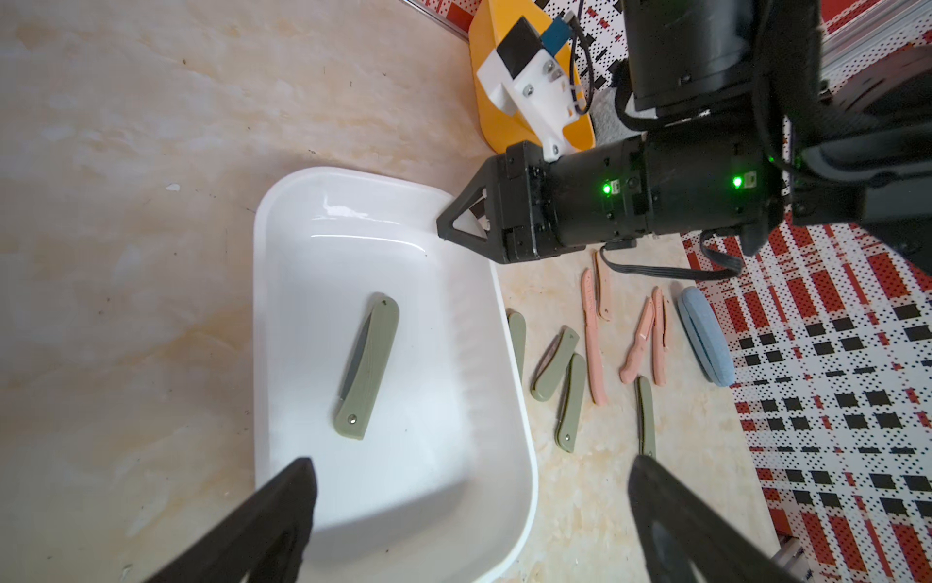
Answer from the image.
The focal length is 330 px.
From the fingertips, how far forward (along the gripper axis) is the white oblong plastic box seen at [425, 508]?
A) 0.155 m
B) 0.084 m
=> B)
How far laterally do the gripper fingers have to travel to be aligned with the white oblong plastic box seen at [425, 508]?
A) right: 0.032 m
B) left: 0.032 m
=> B)
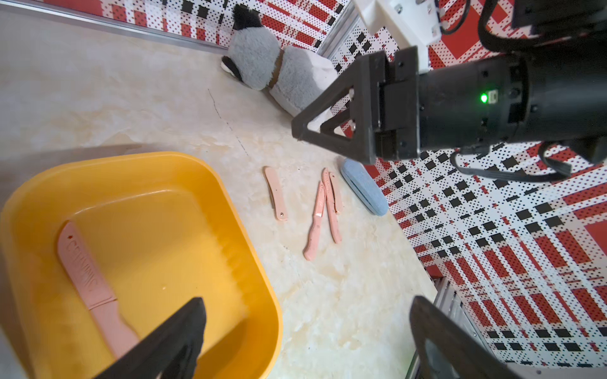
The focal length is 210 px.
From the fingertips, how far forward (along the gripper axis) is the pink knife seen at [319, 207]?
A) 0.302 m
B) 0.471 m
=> A)
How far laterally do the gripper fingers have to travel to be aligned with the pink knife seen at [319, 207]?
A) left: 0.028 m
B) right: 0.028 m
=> B)
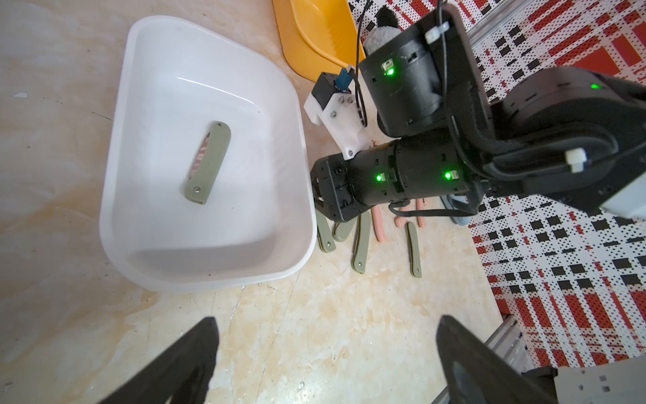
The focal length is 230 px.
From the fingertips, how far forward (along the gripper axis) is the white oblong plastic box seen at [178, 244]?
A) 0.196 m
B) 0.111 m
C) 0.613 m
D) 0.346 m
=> B)
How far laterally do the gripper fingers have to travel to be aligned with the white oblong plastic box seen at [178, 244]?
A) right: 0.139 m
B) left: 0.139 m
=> B)
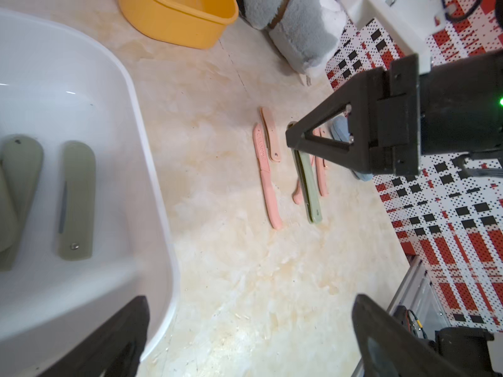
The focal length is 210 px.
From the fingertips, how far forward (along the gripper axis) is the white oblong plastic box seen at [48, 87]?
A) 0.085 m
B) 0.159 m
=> B)
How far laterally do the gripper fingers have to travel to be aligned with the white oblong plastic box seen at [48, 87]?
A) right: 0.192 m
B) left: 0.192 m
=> B)
